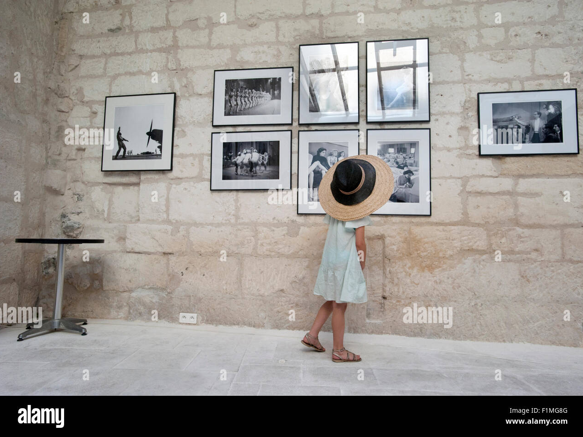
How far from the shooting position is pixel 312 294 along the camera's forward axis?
322 cm

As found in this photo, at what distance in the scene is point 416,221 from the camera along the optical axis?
315 centimetres

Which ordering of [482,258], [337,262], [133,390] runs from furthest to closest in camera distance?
[482,258], [337,262], [133,390]

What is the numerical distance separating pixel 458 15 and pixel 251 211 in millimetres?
2822

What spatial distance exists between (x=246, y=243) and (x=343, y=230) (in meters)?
1.23

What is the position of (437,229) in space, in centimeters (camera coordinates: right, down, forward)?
(138, 10, 313)

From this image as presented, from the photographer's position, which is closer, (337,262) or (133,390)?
(133,390)

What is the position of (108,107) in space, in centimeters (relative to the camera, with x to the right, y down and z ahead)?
(-204, -123, 367)

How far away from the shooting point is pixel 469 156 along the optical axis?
314cm

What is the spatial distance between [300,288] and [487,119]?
7.94 feet

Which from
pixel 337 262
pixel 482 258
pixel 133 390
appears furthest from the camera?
pixel 482 258

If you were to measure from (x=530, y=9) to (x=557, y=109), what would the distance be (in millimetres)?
1009

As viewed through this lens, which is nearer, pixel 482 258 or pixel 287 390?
pixel 287 390

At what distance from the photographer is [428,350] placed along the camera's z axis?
9.12ft

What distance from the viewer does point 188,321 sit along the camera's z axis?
337cm

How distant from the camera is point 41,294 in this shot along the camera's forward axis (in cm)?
364

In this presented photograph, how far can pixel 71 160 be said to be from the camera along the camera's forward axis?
3734mm

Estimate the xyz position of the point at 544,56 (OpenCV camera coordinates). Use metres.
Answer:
(2.39, -1.53, 3.10)

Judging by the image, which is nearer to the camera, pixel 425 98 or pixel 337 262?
pixel 337 262

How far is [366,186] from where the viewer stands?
8.00 feet

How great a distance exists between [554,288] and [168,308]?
3673mm

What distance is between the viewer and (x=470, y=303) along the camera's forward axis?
3037mm

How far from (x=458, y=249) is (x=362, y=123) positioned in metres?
1.52
